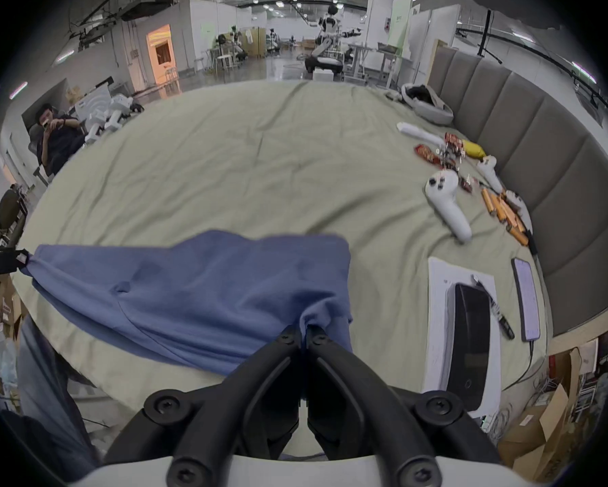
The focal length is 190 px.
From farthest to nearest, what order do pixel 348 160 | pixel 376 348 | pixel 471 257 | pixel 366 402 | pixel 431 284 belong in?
pixel 348 160
pixel 471 257
pixel 431 284
pixel 376 348
pixel 366 402

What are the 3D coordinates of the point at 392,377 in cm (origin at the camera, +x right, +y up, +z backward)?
(8.7, -13.1, -14.7)

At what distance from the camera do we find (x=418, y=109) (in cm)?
49.0

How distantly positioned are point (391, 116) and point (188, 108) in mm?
685

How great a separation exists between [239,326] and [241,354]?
2.6 cm

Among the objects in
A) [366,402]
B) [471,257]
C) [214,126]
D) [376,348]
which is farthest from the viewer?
[214,126]

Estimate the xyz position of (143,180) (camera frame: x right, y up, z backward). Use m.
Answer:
(-0.316, 0.126, -0.282)

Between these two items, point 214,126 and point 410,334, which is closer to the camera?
point 410,334

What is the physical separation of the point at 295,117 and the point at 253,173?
9.51 inches

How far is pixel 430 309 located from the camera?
0.184 meters

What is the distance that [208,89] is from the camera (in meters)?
0.651

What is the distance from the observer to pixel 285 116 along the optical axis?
0.416 metres

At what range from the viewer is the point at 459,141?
0.399m

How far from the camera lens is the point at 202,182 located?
0.904ft

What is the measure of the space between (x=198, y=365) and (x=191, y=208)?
205 mm

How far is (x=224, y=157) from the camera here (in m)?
0.312

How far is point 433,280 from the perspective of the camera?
0.669ft

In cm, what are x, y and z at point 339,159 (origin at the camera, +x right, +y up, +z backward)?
(6.3, 15.0, -32.0)

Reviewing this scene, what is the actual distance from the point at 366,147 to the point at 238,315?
37.1 centimetres

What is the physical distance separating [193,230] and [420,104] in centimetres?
75.5

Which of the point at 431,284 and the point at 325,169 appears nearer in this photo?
the point at 431,284

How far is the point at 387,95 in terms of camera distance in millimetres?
608

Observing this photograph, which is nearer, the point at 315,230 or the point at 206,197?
the point at 315,230
